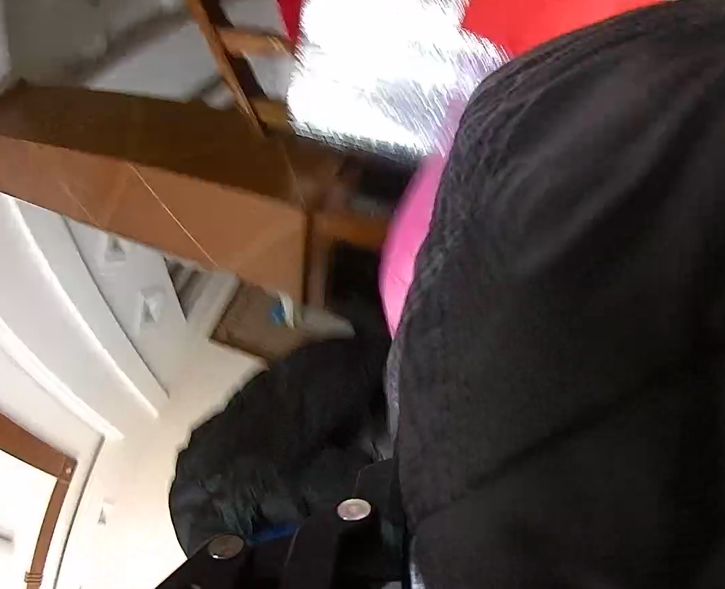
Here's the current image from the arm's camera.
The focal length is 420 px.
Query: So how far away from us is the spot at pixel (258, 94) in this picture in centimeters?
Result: Roughly 111.7 cm.
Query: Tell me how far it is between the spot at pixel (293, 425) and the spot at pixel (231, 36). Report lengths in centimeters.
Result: It comes to 100.3 cm.
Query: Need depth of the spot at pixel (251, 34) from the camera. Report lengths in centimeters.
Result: I'd say 93.9 cm.
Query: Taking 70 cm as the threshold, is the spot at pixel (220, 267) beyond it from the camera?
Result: yes
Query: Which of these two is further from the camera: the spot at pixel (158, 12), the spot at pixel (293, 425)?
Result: I think the spot at pixel (158, 12).
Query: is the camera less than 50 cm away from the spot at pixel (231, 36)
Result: no
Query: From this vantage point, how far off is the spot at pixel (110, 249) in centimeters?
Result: Approximately 273.3 cm.
